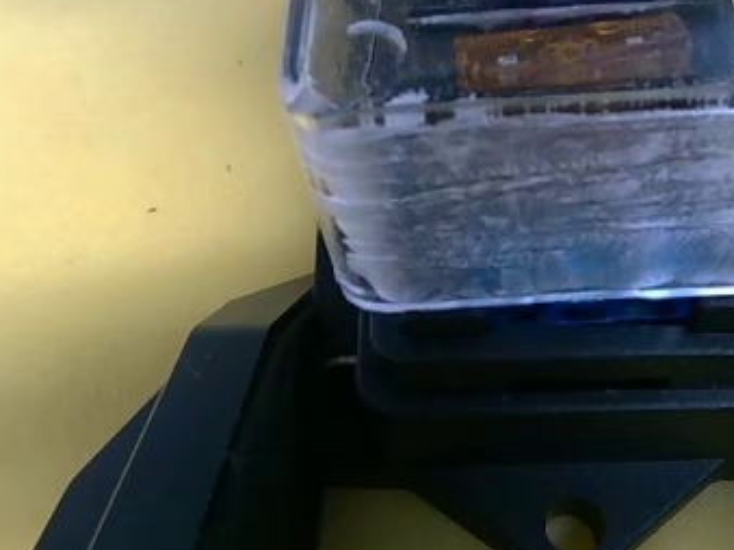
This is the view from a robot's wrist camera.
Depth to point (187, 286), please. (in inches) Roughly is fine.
Around 4 in
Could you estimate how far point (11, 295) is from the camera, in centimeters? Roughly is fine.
Around 11 cm
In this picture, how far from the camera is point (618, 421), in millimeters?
Around 73 mm
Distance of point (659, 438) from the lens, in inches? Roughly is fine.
Around 3 in
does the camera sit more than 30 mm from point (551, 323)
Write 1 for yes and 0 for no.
1
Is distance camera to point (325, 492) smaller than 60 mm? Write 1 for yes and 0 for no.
0
